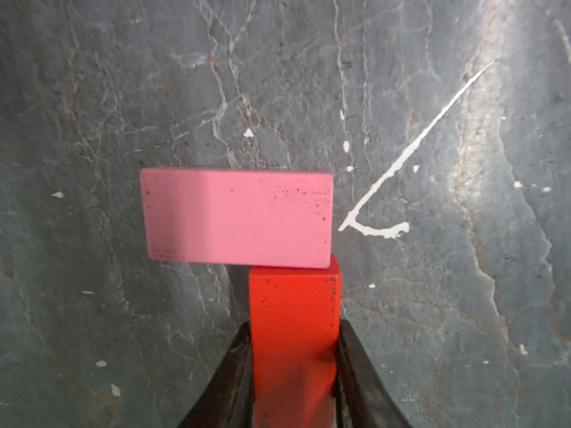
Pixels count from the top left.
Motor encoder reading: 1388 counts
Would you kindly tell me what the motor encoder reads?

1388 counts

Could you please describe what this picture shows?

A gripper's dark fingers are around a red block that meets a pink block, on a dark grey surface with pale veins and white marks.

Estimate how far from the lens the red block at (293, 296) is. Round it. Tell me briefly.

8 centimeters.

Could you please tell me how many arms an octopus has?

Eight arms

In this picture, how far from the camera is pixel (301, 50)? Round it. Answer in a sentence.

It's roughly 8 centimeters from the lens.

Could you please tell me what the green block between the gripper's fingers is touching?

It's red, not green, and touches a pink block.

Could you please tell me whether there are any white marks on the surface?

Yes, there are white marks on the surface.

